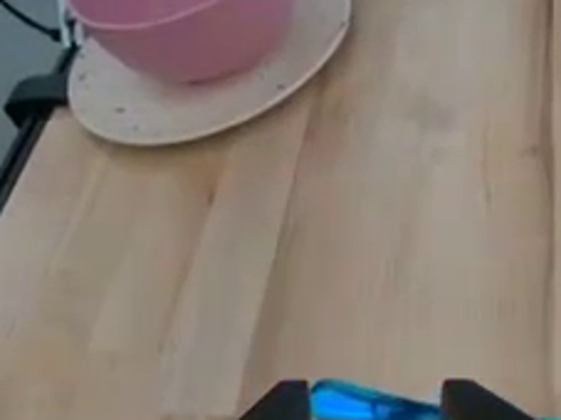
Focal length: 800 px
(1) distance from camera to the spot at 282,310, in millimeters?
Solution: Around 396 mm
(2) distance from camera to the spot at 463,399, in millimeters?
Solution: Around 96 mm
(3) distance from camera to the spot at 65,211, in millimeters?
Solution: Around 500 mm
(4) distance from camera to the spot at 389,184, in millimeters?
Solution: Around 432 mm
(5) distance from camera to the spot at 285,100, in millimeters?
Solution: Around 509 mm
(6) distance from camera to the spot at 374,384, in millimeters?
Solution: Around 352 mm
